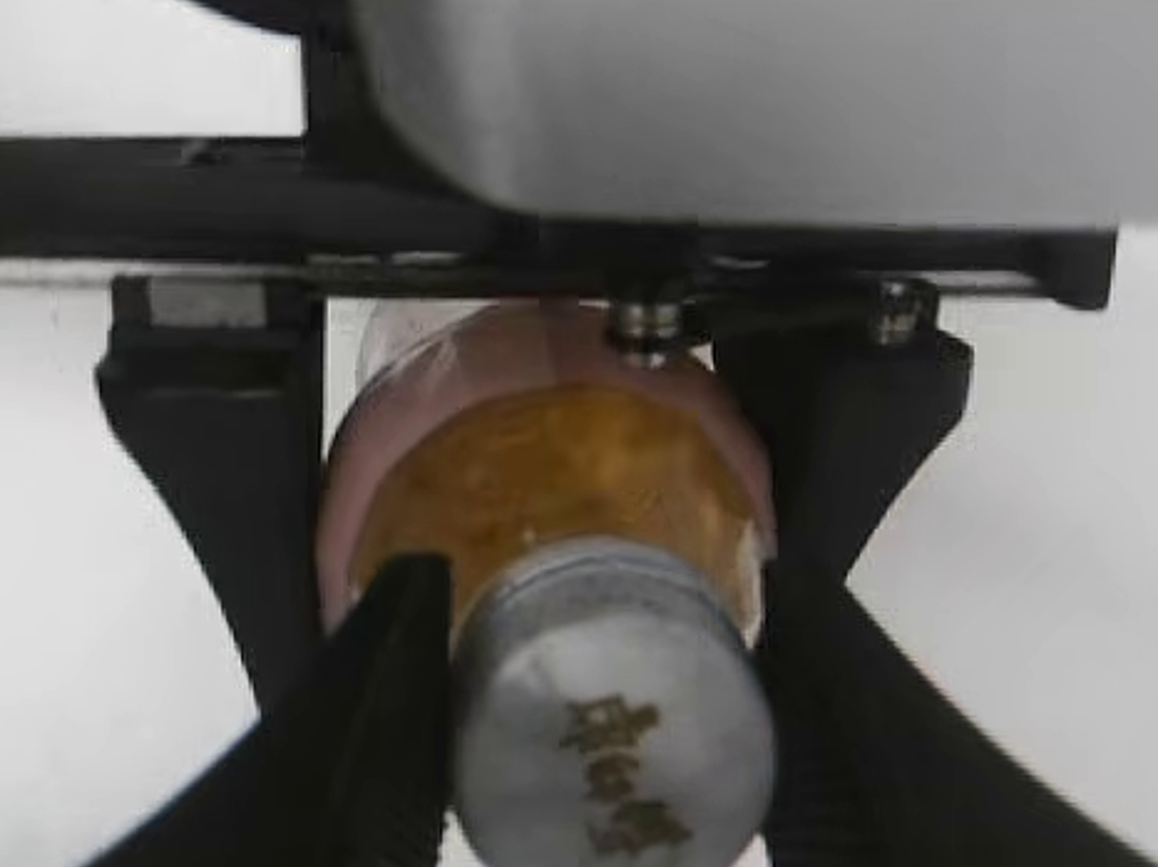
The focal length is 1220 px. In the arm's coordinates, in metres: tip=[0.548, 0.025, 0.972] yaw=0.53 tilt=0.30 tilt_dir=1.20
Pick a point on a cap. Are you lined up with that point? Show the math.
Cap: at (612, 761)
Spot straight below the gripper: (613, 658)
Gap right in the picture ≈ -0.006 m
Gap up in the picture ≈ 0.002 m
Picture right, in the arm's axes = (cos(yaw), sin(yaw)) = (cos(0.53), sin(0.53)) = (0.863, 0.506)
Picture up, in the arm's axes = (-sin(yaw), cos(yaw)) = (-0.506, 0.863)
Move = gap right × picture right + gap up × picture up = -0.006 × (0.863, 0.506) + 0.002 × (-0.506, 0.863) = (-0.006, -0.001) m
Goal = tip + move = (0.548, 0.025) + (-0.006, -0.001) = (0.542, 0.024) m
Distance to move = √((-0.006)² + (-0.001)²) = 0.006 m
Lined up (within 0.02 m)? 0.006 < 0.02, so yes
